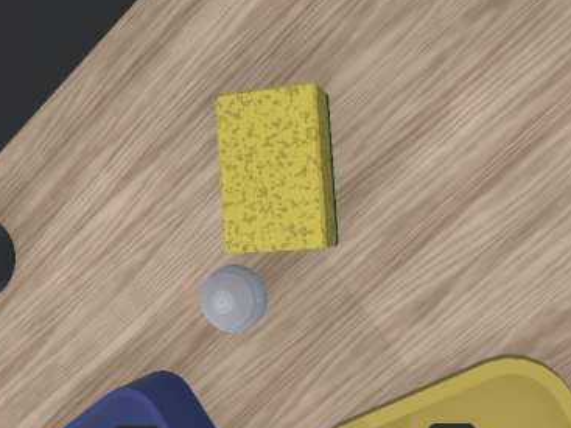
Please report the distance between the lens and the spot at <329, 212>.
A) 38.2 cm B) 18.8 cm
A) 38.2 cm
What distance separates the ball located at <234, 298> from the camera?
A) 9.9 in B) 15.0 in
B) 15.0 in
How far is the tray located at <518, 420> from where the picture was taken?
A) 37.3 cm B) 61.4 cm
A) 37.3 cm
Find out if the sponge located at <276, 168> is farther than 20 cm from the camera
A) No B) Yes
B) Yes
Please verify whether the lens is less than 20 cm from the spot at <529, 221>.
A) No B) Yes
A) No
